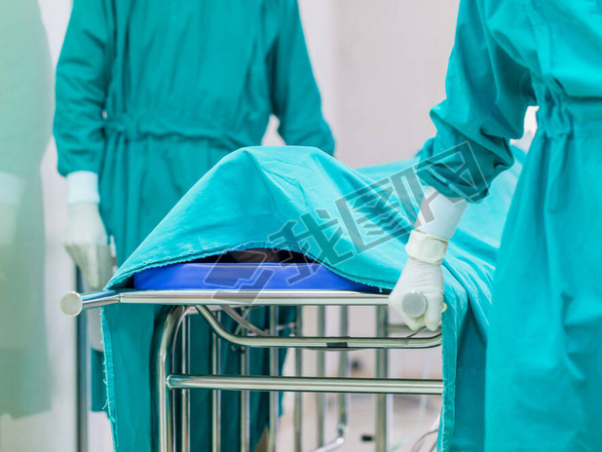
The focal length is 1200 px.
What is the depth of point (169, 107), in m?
2.896
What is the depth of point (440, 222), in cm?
205.7
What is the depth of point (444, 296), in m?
2.105
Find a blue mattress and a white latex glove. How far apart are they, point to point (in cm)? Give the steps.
Blue mattress: at (244, 277), depth ≈ 221.2 cm
White latex glove: at (427, 262), depth ≈ 207.5 cm
Offset in the image plane ≈ 32.7 cm
Depth offset = 221.2 − 207.5 = 13.7 cm
Straight-line distance = √(offset in the image plane² + depth offset²) = √(32.7² + 13.7²) = 35.5 cm
